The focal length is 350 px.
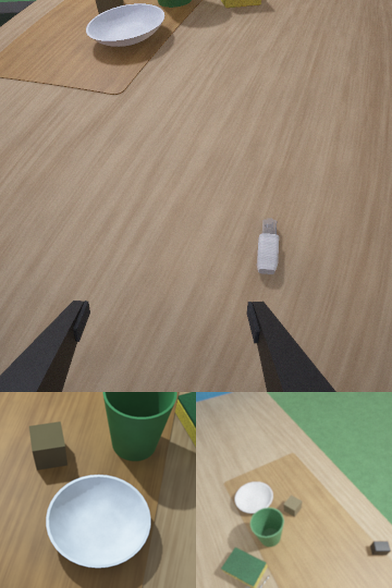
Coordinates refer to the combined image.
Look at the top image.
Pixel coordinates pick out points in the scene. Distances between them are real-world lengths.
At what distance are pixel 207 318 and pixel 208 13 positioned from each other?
0.473 meters

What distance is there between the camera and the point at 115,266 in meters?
0.288

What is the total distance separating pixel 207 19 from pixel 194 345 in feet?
1.542

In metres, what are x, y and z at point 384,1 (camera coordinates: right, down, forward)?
(0.376, -0.380, 0.555)

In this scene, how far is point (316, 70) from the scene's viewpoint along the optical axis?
423 mm

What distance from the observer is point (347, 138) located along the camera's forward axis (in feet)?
1.157

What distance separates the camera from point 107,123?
0.387 metres

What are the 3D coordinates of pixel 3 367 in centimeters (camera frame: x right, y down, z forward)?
(-15.7, 14.2, 23.7)

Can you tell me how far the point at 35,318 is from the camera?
0.861ft

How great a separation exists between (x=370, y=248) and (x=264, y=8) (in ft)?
1.440

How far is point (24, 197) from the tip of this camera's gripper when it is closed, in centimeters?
22.7

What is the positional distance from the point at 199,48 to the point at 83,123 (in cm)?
19.6

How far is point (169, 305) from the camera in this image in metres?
0.266

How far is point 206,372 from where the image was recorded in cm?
23.5

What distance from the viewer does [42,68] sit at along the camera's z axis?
0.466m

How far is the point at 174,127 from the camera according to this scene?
0.376 meters

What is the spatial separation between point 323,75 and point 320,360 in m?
0.338

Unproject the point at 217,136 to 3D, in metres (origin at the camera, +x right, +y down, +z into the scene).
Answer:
(0.022, -0.062, 0.363)

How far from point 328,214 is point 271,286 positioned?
0.288 feet
